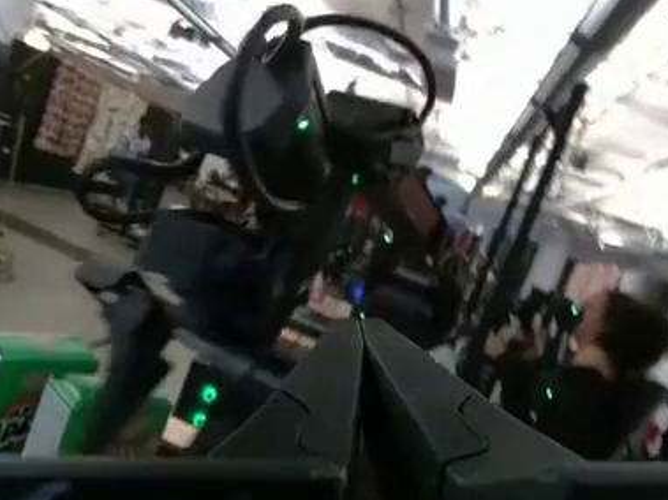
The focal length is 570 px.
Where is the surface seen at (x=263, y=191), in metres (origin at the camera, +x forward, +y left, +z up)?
(0.290, 0.036, 0.030)

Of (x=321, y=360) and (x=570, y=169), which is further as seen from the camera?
(x=570, y=169)

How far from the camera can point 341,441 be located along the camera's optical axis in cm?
6.2

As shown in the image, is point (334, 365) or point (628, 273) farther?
point (628, 273)

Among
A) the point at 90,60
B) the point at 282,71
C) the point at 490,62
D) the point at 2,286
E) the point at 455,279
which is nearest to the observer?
the point at 282,71

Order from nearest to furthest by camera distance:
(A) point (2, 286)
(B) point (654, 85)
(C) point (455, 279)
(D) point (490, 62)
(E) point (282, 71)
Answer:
(E) point (282, 71) < (C) point (455, 279) < (A) point (2, 286) < (B) point (654, 85) < (D) point (490, 62)

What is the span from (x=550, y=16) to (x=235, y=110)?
3835 mm

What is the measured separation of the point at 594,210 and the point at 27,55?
4825 mm

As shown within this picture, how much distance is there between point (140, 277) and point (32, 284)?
402.1 centimetres

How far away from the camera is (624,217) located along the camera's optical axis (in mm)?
4710

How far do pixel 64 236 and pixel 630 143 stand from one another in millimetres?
4838

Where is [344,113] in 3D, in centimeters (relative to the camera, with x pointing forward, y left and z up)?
(36.7, -0.6, 8.8)

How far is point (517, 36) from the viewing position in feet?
12.972

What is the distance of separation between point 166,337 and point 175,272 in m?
0.061

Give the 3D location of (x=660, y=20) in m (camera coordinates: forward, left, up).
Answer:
(3.352, -1.891, 1.337)

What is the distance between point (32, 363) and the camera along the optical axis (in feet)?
1.204

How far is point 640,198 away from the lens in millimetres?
4654

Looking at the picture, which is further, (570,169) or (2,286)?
(570,169)

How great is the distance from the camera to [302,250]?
1.048 ft

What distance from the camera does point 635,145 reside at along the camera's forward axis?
4.694m

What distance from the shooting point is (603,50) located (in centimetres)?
261.8

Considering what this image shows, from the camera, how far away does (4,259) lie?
3745mm

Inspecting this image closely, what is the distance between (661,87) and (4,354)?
4.485m
